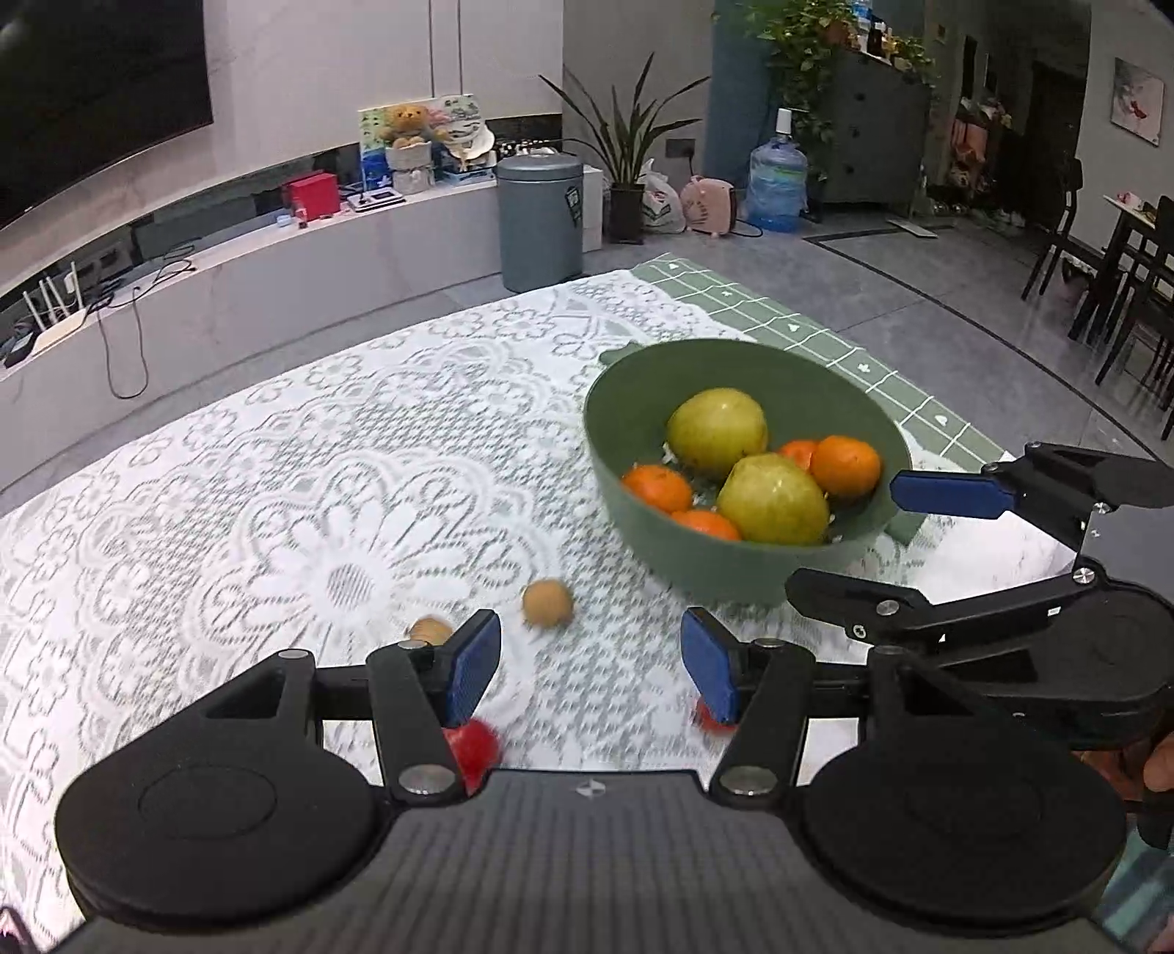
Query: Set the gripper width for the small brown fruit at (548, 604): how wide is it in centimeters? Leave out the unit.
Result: 2.7
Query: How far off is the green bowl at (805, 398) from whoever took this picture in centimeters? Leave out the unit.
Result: 36.6
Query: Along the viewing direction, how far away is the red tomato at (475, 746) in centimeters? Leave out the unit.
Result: 22.6
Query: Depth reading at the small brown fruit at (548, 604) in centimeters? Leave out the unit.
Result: 28.6
